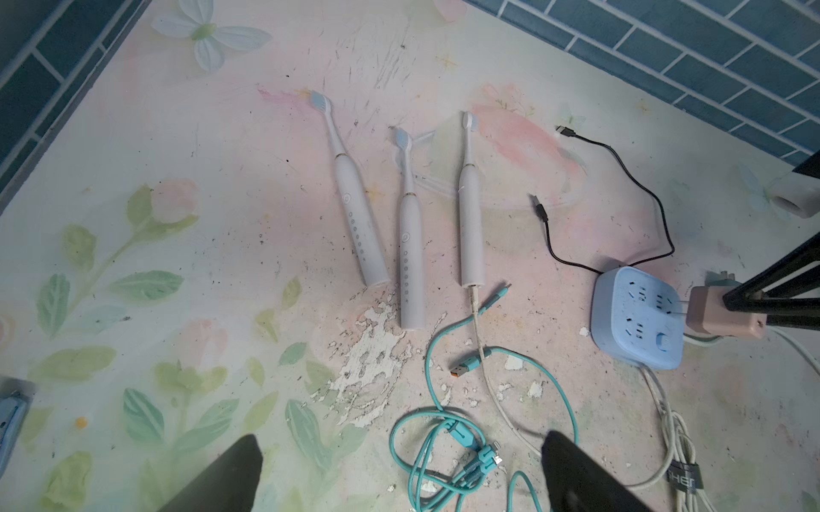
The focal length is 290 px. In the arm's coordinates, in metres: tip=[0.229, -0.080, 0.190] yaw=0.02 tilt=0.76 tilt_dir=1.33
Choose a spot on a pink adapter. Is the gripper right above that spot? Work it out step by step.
Pink adapter: pixel (718, 317)
Where the gripper would land: (352, 384)
Error right in the picture ≈ 0.315 m
Error up in the picture ≈ 0.056 m
Picture right, in the arm's axes = (cos(yaw), sin(yaw)) = (cos(0.02), sin(0.02)) = (1.000, 0.020)
Picture up, in the arm's axes = (-sin(yaw), cos(yaw)) = (-0.020, 1.000)
Move = error right * picture right + error up * picture up = 0.315 * (1.000, 0.020) + 0.056 * (-0.020, 1.000) = (0.314, 0.062) m
Target = tip + move = (0.229, -0.080) + (0.314, 0.062) = (0.543, -0.018) m
Distance to move = sqrt(0.314^2 + 0.062^2) = 0.320 m
Lined up (within 0.02 m)? 0.320 >= 0.02, so no
